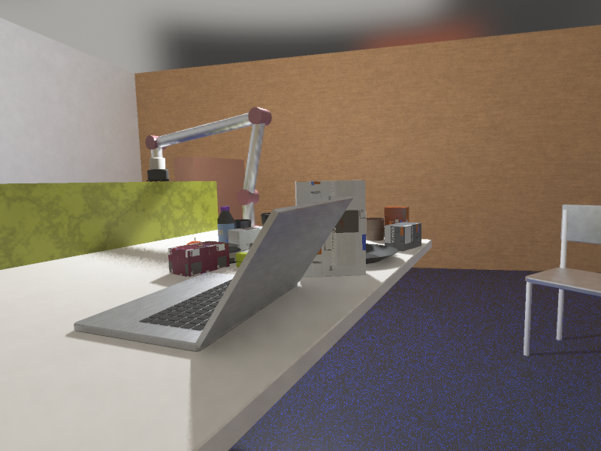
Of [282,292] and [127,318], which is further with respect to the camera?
[282,292]

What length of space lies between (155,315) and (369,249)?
0.68 metres

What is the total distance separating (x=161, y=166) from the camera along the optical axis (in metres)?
1.81

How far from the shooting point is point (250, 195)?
5.103ft

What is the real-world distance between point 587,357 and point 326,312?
7.493 ft

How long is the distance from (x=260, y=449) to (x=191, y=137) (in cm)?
131.7

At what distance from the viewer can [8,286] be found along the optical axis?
0.84 meters

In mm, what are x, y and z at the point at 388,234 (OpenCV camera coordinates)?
(271, 29, 1172)

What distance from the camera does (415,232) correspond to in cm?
119.3

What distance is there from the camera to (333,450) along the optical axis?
146.1 cm

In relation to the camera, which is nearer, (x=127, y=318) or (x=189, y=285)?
(x=127, y=318)

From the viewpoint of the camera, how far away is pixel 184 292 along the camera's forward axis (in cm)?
72.0

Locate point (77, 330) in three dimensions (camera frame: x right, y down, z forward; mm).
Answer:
(-332, 156, 568)

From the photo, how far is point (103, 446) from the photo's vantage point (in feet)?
1.04

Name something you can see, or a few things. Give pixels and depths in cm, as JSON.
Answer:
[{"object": "box", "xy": [403, 235], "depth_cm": 114.1}, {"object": "cup", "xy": [375, 228], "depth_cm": 134.4}, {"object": "laptop", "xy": [243, 298], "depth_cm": 51.4}]

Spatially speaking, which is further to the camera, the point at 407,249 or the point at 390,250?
the point at 407,249

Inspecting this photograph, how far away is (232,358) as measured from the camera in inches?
18.46

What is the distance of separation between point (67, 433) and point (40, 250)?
3.148 ft
